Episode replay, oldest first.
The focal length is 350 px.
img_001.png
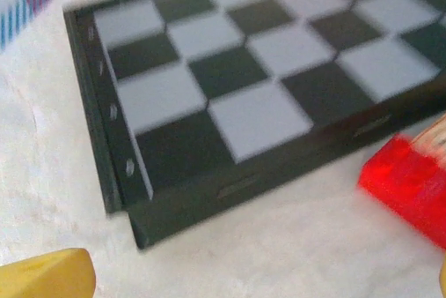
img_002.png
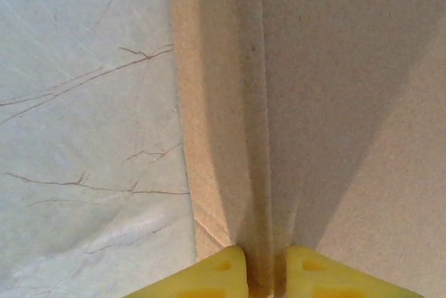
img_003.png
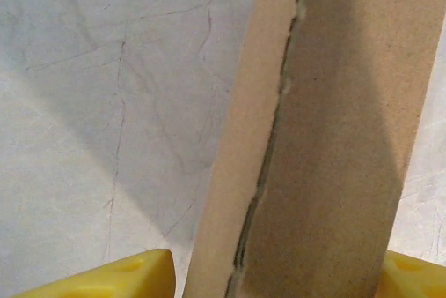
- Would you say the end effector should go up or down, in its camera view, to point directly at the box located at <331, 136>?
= up
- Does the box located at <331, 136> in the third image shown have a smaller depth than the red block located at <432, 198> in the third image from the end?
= yes
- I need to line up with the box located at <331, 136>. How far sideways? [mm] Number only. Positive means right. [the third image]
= 13
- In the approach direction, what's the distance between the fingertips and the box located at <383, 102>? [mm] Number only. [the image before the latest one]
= 29
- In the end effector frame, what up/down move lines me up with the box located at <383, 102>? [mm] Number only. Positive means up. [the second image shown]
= 37
